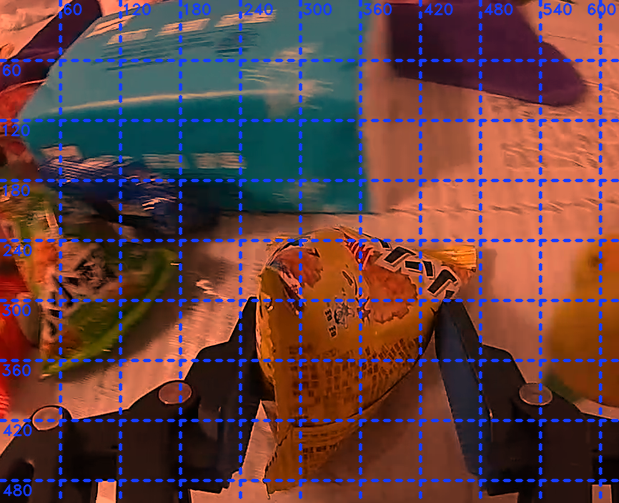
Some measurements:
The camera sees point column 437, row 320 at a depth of 110 millimetres.
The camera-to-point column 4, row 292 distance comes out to 156 millimetres.
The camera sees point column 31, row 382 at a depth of 150 millimetres.
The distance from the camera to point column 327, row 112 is 127 millimetres.
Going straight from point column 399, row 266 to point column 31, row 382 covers 153 millimetres.
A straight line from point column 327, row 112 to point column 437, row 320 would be 68 millimetres long.
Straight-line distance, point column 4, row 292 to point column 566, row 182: 238 millimetres.
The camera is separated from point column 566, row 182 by 153 millimetres.
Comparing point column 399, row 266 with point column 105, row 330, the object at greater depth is point column 105, row 330.
